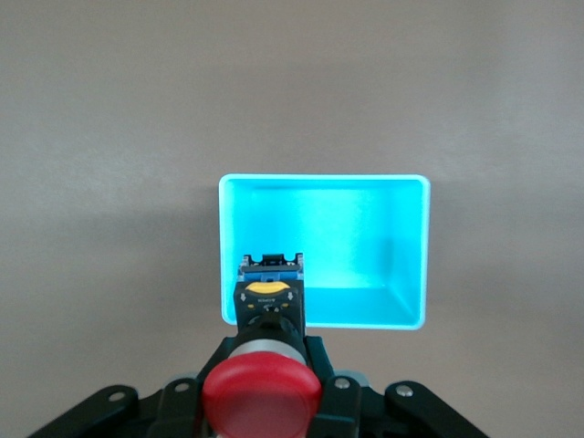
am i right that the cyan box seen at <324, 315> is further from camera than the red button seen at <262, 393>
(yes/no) Yes.
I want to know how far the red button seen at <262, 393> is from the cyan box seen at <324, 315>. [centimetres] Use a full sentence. The distance from the red button seen at <262, 393> to the cyan box seen at <324, 315> is 16.9 centimetres.
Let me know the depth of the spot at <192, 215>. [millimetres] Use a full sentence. The z-distance from the camera to the spot at <192, 215> is 317 millimetres.
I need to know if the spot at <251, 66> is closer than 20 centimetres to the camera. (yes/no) No.
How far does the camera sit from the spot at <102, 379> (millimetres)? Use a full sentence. The distance from the camera to the spot at <102, 379> is 339 millimetres.
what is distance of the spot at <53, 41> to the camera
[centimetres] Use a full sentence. The spot at <53, 41> appears at a camera distance of 30.8 centimetres.
